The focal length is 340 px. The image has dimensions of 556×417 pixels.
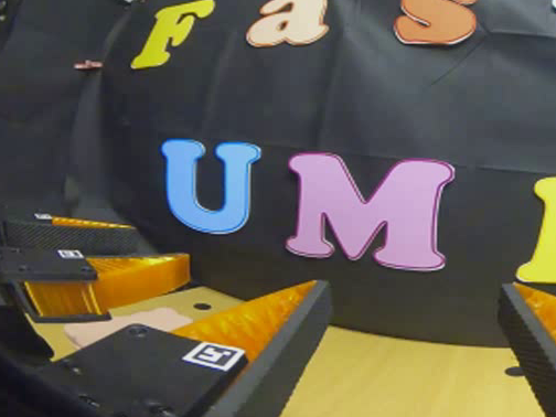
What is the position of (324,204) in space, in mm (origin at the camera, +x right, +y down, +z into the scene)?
(108, -11, 760)

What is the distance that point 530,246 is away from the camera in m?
0.531

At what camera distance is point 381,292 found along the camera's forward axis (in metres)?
0.732

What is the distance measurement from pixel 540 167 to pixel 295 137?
0.563 meters

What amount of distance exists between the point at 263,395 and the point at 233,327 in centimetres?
3.8

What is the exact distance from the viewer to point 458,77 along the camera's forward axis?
1.882 ft

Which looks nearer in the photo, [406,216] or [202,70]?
[406,216]

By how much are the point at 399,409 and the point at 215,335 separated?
64.6cm

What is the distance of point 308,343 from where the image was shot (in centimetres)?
12.2

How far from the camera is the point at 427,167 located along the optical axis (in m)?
0.625

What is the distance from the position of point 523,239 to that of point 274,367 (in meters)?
0.663

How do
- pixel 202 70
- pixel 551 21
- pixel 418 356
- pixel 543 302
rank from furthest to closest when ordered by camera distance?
pixel 202 70 → pixel 418 356 → pixel 551 21 → pixel 543 302

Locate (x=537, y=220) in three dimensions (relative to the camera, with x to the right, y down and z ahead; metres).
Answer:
(0.504, 0.040, 0.516)

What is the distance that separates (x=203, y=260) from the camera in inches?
40.57

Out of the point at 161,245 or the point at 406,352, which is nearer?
the point at 406,352

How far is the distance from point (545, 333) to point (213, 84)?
101.5 cm

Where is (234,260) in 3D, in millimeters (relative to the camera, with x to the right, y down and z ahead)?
(-137, 170, 955)

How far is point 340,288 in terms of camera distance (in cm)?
78.7

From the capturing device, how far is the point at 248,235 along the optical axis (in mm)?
907

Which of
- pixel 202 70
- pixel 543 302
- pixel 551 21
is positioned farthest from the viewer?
pixel 202 70

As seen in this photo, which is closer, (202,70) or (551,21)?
(551,21)

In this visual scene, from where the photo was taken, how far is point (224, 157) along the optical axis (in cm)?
91.5

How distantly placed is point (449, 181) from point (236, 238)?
58.9 centimetres
